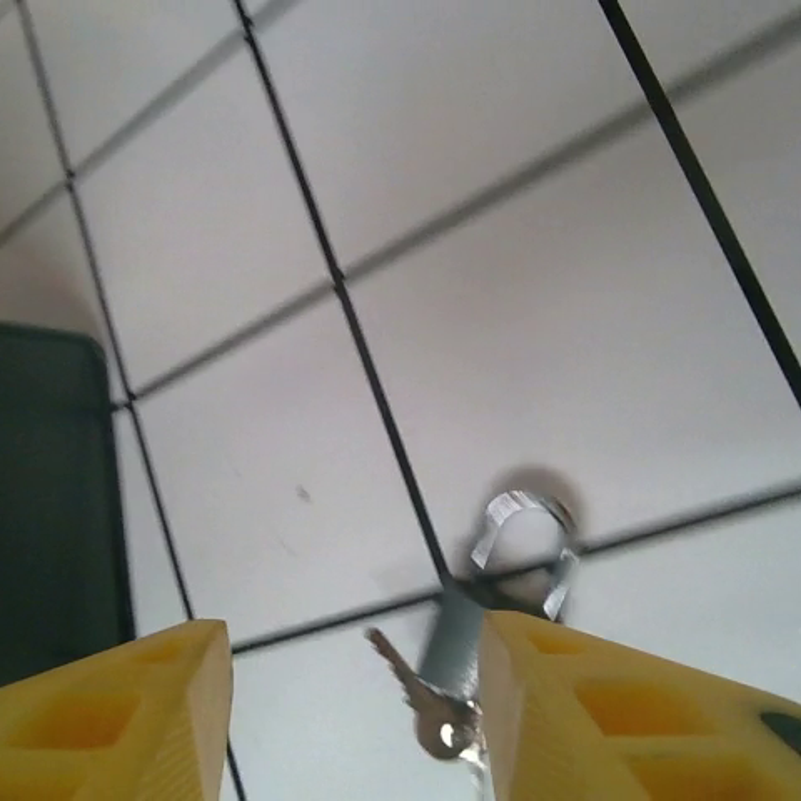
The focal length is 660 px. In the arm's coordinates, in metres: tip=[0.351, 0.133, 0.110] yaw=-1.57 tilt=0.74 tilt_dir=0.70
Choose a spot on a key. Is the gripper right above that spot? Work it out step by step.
Key: at (446, 721)
Where the gripper would land: (535, 555)
Gap right in the picture ≈ -0.025 m
Gap up in the picture ≈ -0.046 m
Picture right, in the arm's axes = (cos(yaw), sin(yaw)) = (cos(-1.57), sin(-1.57)) = (0.001, -1.000)
Picture up, in the arm's axes = (-sin(yaw), cos(yaw)) = (1.000, 0.001)
Move = gap right · picture right + gap up · picture up = -0.025 · (0.001, -1.000) + (-0.046) · (1.000, 0.001) = (-0.046, 0.025) m
Target = tip + move = (0.351, 0.133) + (-0.046, 0.025) = (0.305, 0.158) m
Length of the move = √((-0.046)² + 0.025²) = 0.052 m
Lined up (within 0.02 m)? 0.052 ≥ 0.02, so no
